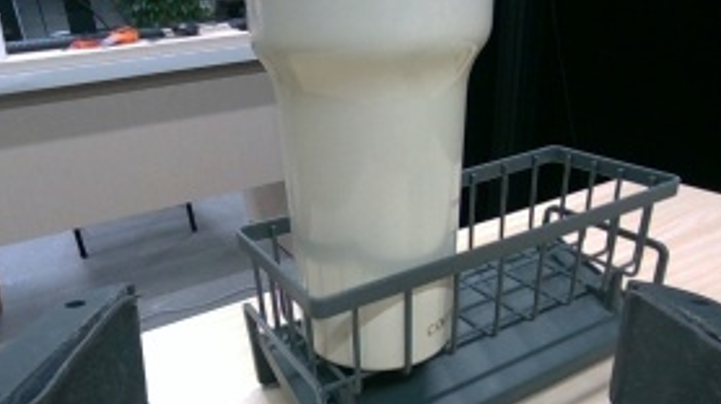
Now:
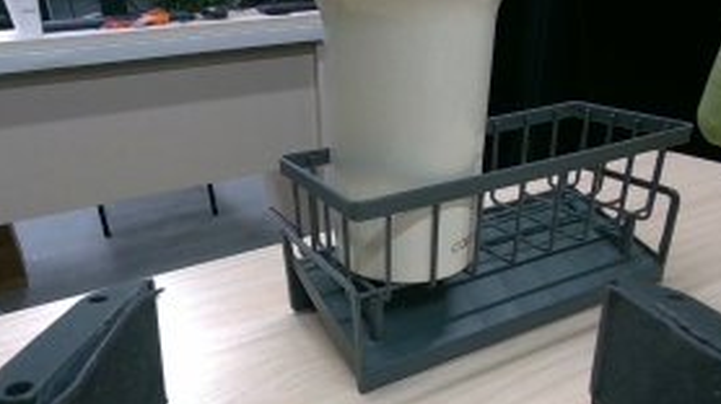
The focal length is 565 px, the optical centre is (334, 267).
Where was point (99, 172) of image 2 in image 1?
[71, 196]
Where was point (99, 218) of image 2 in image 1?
[75, 240]
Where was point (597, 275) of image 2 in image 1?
[585, 337]
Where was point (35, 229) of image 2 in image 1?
[8, 253]
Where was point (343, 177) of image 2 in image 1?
[305, 260]
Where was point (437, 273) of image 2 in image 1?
[411, 358]
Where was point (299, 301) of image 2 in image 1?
[266, 375]
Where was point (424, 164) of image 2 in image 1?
[393, 248]
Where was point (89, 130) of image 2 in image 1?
[59, 154]
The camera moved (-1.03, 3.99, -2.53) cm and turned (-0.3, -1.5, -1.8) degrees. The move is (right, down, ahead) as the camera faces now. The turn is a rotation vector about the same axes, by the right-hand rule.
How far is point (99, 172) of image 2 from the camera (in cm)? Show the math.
Same point in image 1: (71, 196)
Lens distortion: small
Corrected for the turn = (71, 196) rotated by (0.3, 1.5, 1.8) degrees = (91, 186)
Shift in y = 186 - 172 = 14 px
Pixels from centre = 186 - 267 = -81 px
Depth = (focal length · move down - pixels from centre · move ahead) / shift = (565 · 3.99 - (-81) · (-2.53)) / 14 = (2254.35 - 204.93) / 14 = 2049.42 / 14 = 146.4 cm
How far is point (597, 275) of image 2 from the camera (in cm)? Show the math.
Same point in image 1: (585, 337)
Lens distortion: small
Corrected for the turn = (585, 337) rotated by (0.3, 1.5, 1.8) degrees = (600, 343)
Shift in y = 343 - 275 = 68 px
Pixels from centre = 343 - 267 = 76 px
Depth = (focal length · move down - pixels from centre · move ahead) / shift = (565 · 3.99 - 76 · (-2.53)) / 68 = (2254.35 - (-192.28)) / 68 = 2446.63 / 68 = 36.0 cm
